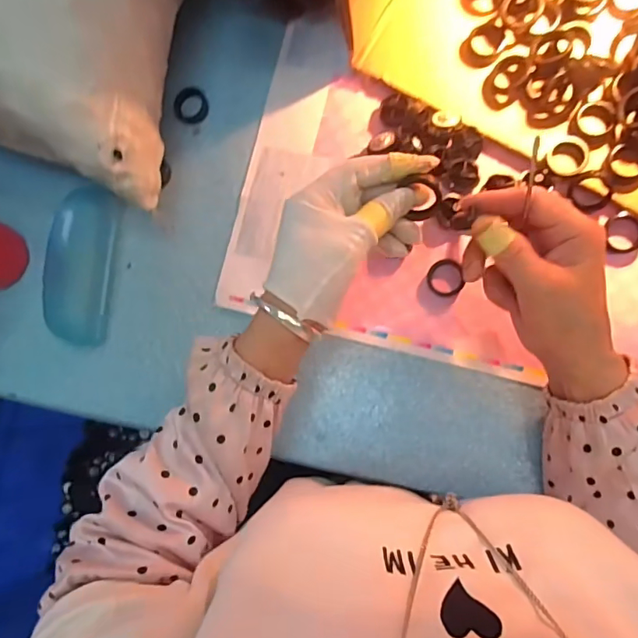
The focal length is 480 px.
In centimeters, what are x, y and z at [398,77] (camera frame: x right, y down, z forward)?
(7.2, -21.6, 45.6)

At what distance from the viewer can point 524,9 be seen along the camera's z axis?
1.450 ft

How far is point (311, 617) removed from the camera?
0.203m

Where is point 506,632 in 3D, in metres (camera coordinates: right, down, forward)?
(0.084, 0.142, 0.206)

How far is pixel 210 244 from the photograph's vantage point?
0.470 metres

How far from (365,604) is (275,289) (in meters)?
0.199

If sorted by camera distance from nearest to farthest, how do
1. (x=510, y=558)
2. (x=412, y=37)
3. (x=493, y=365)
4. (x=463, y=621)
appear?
(x=463, y=621)
(x=510, y=558)
(x=493, y=365)
(x=412, y=37)

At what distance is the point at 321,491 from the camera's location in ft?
1.118

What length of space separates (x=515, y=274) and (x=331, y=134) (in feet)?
0.780

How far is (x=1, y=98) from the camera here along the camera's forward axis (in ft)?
1.233

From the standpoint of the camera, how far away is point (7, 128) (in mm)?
403

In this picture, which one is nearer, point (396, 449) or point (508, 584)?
point (508, 584)

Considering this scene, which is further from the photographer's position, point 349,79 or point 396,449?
point 349,79

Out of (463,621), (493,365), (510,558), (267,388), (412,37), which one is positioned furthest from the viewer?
(412,37)

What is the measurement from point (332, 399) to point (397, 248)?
153 millimetres

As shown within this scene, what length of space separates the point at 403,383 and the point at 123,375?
0.275 meters

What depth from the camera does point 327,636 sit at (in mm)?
195

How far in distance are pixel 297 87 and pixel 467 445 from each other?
371mm

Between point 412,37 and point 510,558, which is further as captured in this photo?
point 412,37

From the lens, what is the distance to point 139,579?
0.289 metres

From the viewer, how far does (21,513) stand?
3.255 ft

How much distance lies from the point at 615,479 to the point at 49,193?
578mm

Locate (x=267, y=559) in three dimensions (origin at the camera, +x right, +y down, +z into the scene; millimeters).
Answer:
(-26, 123, 234)
